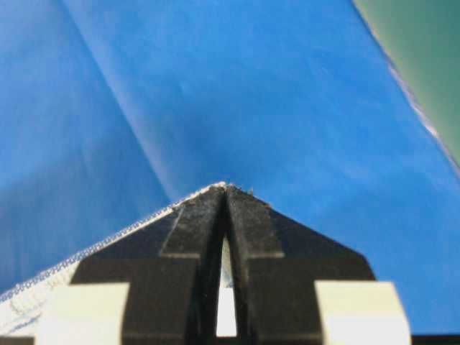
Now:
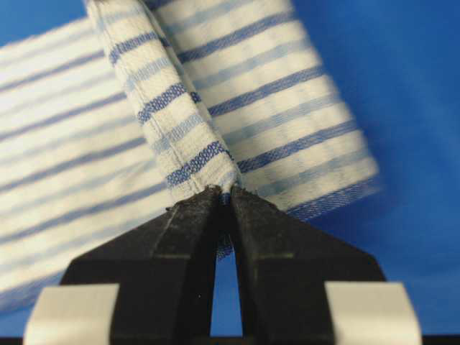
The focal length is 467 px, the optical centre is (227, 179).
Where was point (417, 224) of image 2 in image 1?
out of view
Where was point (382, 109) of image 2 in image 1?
hidden
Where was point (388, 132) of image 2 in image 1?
hidden
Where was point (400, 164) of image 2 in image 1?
hidden
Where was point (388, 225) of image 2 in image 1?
out of view
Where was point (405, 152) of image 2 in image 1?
hidden
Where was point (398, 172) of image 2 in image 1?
hidden
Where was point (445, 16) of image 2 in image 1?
[198, 168]
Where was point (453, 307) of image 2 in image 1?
out of view
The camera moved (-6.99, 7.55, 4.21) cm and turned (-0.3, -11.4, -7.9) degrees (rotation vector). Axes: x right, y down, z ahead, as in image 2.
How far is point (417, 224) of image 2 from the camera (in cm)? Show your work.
Match in image 1: out of view, so can't triangulate
Depth: about 21.2 cm
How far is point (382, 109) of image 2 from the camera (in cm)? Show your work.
Match in image 1: hidden, so can't triangulate
Depth: about 22.5 cm
